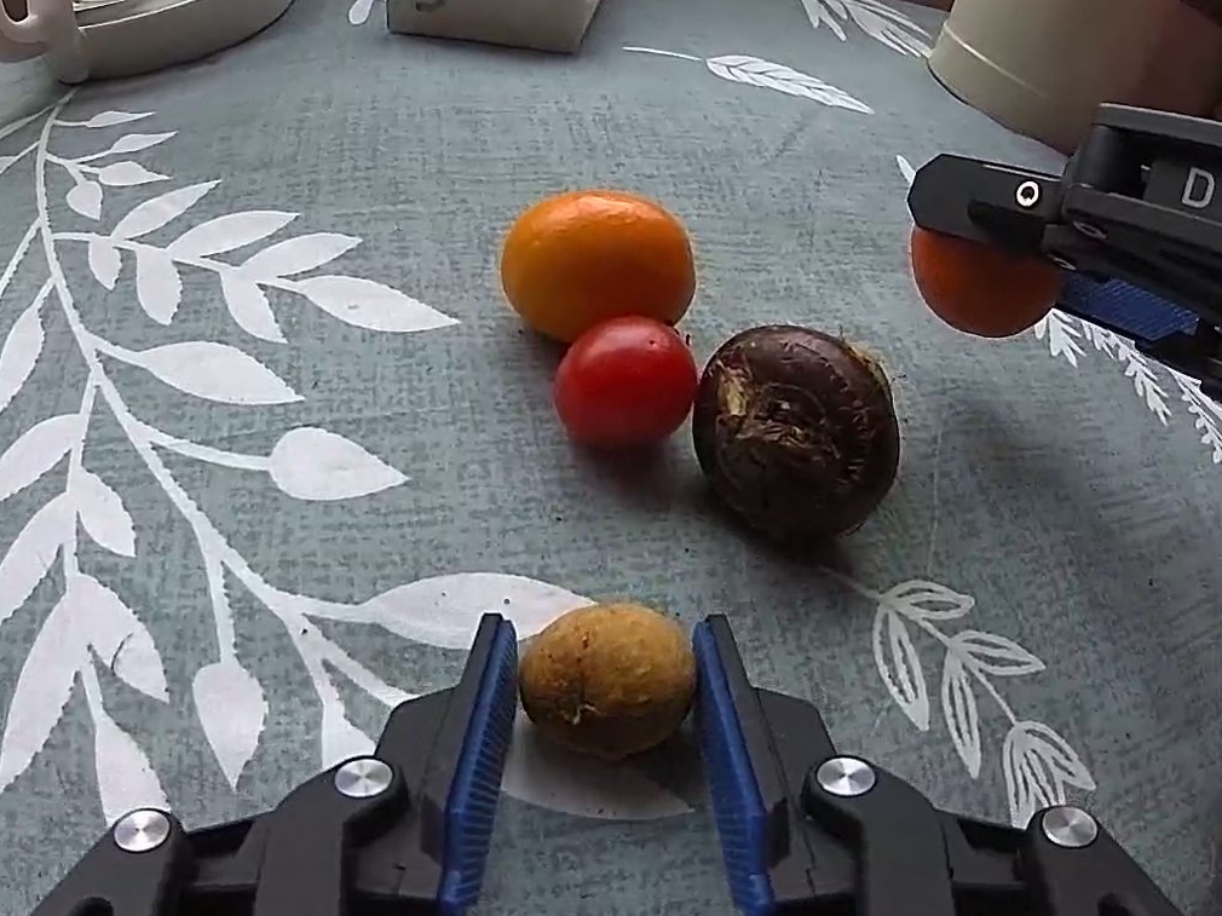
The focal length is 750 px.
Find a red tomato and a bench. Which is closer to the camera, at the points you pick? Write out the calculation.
Red tomato: pixel (624, 382), depth ≈ 14.4 cm
Bench: pixel (242, 168), depth ≈ 20.6 cm
Compare the depths: 14.4 < 20.6
Closer to the camera: red tomato
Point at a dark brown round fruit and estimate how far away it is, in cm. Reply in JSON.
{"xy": [794, 435], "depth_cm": 13.0}
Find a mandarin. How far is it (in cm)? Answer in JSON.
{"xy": [598, 264], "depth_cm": 15.8}
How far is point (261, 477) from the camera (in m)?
0.142
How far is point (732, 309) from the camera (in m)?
0.194
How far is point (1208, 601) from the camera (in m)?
0.151
